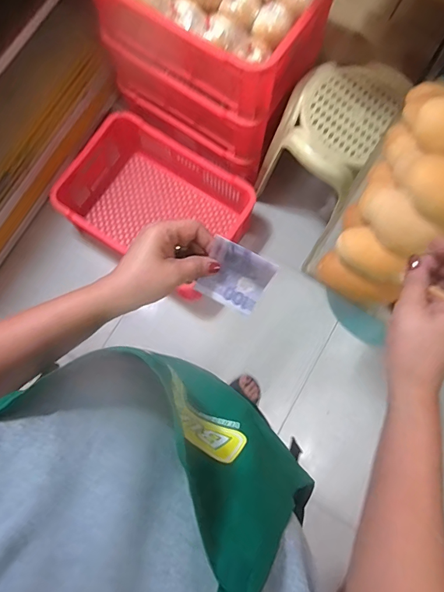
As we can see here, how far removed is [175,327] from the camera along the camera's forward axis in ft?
4.20

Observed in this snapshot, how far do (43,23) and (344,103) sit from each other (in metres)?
0.80

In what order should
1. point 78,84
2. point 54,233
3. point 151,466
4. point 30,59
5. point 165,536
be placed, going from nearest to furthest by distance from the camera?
1. point 165,536
2. point 151,466
3. point 30,59
4. point 78,84
5. point 54,233

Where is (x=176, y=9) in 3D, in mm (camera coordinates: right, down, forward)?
(-98, -626, 893)

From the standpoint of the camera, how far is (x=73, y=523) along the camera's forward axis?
0.20 m

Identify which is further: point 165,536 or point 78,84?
point 78,84

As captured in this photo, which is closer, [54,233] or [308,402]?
[308,402]

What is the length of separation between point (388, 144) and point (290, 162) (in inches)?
28.37

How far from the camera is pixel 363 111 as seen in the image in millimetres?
958

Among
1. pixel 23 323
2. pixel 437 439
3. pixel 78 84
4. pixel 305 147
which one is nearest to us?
pixel 437 439

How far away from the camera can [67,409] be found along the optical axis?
250mm

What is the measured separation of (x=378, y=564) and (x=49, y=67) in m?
1.33

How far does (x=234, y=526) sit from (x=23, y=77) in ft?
4.15

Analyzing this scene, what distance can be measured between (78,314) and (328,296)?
1027mm

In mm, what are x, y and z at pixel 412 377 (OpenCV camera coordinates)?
(150, 65, 323)

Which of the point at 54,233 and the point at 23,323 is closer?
the point at 23,323

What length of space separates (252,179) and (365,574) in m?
1.11

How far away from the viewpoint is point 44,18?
105.5cm

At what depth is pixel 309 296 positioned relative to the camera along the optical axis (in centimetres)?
127.6

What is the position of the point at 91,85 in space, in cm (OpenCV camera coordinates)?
(-39.6, -63.9, 124.6)

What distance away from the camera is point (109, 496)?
217mm

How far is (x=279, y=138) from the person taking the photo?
3.416ft

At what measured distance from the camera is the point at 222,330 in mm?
1289
